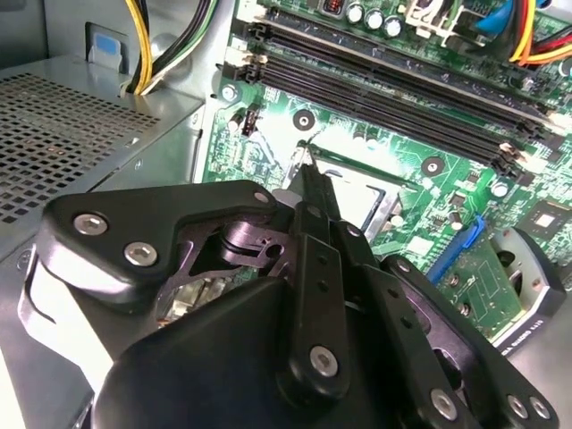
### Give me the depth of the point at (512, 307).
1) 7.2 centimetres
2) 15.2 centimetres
2

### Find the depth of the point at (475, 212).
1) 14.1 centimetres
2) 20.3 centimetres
2

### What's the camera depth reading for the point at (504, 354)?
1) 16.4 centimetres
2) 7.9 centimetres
1

